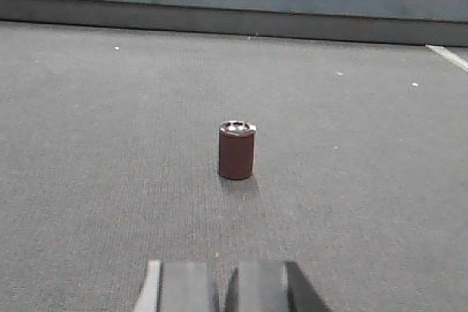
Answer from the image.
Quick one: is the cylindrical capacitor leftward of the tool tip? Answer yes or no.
no
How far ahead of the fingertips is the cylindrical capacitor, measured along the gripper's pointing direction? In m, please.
0.332 m
